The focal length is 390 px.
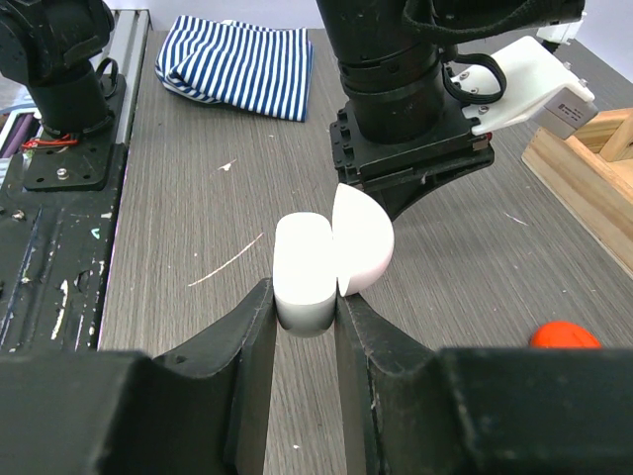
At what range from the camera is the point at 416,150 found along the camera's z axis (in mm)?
232

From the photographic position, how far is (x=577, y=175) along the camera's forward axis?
37.3cm

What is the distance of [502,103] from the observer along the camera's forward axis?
0.232 meters

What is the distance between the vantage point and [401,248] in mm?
346

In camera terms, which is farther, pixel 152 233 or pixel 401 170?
pixel 152 233

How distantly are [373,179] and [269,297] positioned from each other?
150 mm

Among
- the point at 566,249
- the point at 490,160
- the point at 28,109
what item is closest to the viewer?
the point at 490,160

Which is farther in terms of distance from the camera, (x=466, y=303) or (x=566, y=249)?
(x=566, y=249)

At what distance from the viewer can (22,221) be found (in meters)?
0.332

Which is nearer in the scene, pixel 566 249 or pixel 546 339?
pixel 546 339

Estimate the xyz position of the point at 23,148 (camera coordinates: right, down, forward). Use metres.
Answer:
(-0.290, -0.094, 0.387)

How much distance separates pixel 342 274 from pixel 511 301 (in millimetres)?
256

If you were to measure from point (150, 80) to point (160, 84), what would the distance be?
0.052 ft

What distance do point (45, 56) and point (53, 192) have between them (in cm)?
11.6

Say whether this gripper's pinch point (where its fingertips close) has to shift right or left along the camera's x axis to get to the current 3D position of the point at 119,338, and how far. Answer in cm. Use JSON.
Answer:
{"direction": "left", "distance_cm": 13.5}

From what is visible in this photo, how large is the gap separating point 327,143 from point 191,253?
0.653ft

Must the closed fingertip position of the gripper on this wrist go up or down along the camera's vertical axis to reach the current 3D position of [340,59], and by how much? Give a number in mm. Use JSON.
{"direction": "up", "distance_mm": 118}

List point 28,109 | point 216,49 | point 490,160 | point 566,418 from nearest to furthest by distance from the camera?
point 566,418 → point 490,160 → point 28,109 → point 216,49

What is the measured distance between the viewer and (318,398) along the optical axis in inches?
10.24

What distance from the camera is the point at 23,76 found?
1.083 ft

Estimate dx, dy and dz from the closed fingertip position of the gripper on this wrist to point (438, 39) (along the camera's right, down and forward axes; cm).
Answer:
(6.2, -11.2, 3.0)

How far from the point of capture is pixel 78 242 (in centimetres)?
32.5

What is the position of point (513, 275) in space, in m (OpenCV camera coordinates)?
(0.176, 0.029, 0.335)

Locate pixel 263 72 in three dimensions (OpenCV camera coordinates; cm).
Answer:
(-5.9, -21.1, 48.4)

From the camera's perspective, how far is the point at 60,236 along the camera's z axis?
32.8cm

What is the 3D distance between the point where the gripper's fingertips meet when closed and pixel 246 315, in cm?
4.7

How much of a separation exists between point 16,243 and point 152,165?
0.447 feet
